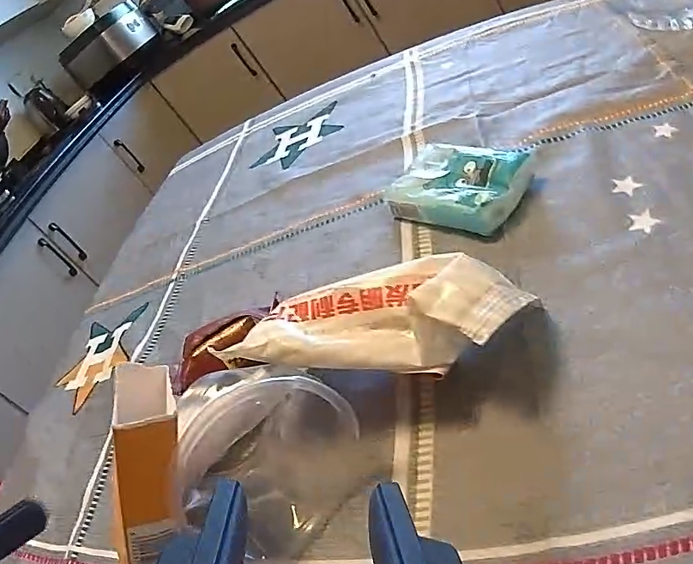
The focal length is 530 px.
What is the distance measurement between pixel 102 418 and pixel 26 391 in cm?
80.3

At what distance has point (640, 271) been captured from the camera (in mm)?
208

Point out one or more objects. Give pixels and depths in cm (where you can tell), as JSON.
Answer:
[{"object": "clear plastic cup", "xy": [267, 445]}, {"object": "green packet", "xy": [464, 184], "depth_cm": 28.0}, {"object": "white printed bag", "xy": [382, 325], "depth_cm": 19.6}]

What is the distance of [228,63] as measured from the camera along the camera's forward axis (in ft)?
5.102

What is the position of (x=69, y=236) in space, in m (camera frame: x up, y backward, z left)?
(0.131, -1.169, 0.675)

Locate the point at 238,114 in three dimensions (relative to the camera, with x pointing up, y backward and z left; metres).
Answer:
(0.570, -1.684, 0.349)

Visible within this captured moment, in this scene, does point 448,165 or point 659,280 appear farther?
point 448,165

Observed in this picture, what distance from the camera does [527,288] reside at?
23.3 cm

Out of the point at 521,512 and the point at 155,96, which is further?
the point at 155,96

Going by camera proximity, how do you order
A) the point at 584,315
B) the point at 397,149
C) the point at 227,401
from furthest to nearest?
1. the point at 397,149
2. the point at 584,315
3. the point at 227,401

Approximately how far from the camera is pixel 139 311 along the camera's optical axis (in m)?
0.415

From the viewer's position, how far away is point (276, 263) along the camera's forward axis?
355 millimetres

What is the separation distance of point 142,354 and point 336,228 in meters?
0.164

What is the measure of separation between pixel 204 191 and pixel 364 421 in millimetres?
376

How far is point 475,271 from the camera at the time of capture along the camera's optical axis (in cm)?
18.7

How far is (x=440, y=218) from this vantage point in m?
0.285

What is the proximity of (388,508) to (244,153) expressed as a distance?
0.501 m

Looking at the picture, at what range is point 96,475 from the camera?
28.9 cm
